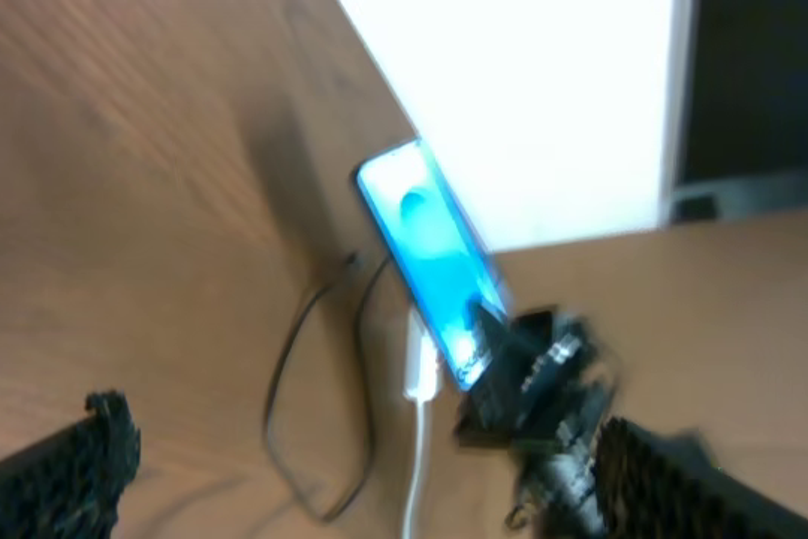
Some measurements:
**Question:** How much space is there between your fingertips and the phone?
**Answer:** approximately 23.1 cm

